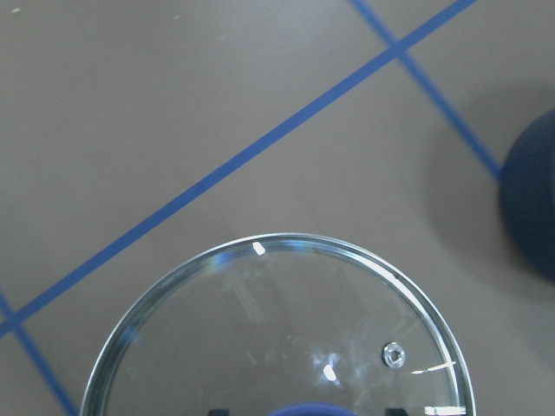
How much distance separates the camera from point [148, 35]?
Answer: 347 millimetres
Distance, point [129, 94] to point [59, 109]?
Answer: 63 millimetres
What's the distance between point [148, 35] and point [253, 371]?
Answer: 286 millimetres
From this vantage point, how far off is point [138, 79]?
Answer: 345 millimetres
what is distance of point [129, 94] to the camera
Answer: 344 millimetres
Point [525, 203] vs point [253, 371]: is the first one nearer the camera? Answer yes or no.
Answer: No
